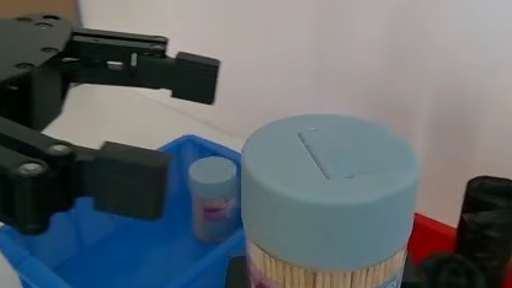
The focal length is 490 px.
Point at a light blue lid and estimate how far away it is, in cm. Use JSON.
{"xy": [330, 181], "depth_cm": 11.0}
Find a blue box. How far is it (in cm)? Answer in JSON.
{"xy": [111, 276], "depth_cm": 47.4}
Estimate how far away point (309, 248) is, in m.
0.108
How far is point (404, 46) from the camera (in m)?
0.521
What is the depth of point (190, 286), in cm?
39.2
